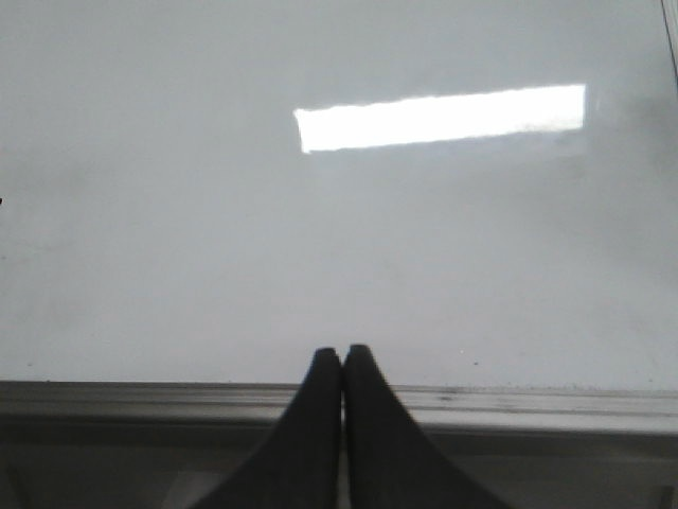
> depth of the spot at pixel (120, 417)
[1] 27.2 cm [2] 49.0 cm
[1]
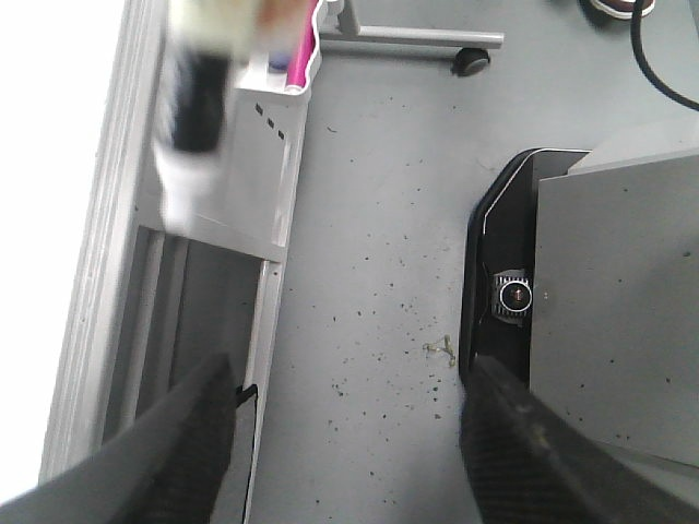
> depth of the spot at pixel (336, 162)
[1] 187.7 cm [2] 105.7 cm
[2]
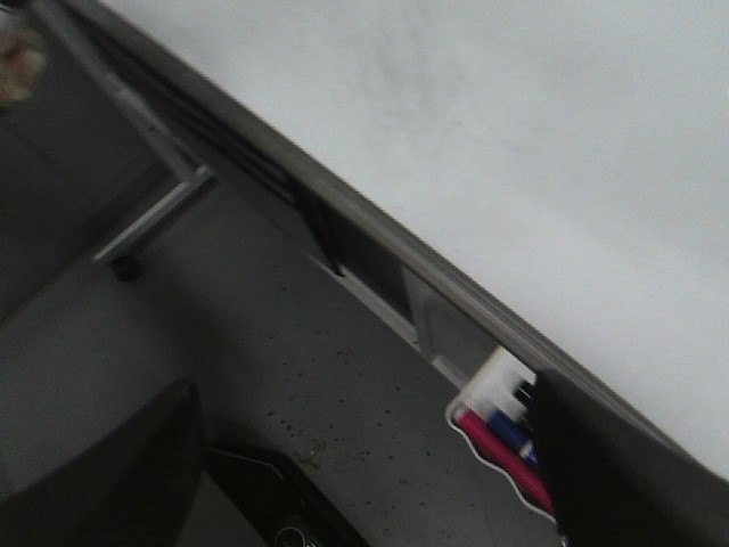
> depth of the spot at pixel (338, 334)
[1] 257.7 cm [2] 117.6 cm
[2]
